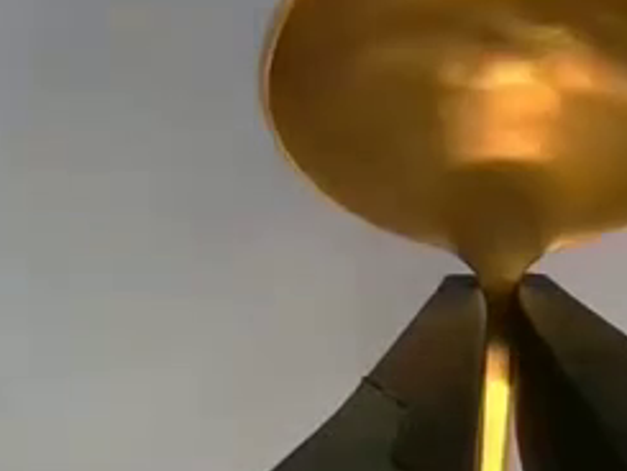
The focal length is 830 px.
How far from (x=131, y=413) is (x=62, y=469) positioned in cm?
1.9

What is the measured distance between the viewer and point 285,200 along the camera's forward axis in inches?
5.09

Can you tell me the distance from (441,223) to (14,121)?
67mm

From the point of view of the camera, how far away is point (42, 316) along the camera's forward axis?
0.475 ft

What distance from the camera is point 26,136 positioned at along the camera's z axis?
0.429 feet

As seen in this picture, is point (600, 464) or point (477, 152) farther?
point (477, 152)

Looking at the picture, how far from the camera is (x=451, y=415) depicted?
6.8cm

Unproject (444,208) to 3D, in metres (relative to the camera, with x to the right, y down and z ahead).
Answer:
(0.017, -0.004, 0.105)

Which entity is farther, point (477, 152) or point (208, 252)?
point (208, 252)

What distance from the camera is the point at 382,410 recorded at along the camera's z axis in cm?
7.0

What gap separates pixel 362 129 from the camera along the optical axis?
0.104 metres

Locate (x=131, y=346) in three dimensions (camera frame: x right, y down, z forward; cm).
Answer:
(-2.9, 1.8, 14.5)

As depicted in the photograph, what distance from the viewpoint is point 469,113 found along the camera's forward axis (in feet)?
0.333

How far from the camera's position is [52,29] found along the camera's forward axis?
0.123m

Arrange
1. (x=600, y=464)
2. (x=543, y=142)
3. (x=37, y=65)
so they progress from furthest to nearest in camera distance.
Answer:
1. (x=37, y=65)
2. (x=543, y=142)
3. (x=600, y=464)

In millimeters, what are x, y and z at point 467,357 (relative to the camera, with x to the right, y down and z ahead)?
(15, 12, 80)

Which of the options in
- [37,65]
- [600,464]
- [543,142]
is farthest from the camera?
[37,65]

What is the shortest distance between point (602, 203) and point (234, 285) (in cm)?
6.1

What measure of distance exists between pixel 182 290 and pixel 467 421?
0.079 metres

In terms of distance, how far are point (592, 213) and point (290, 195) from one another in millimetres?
46

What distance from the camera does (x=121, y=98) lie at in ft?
0.413

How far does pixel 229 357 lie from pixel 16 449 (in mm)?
44
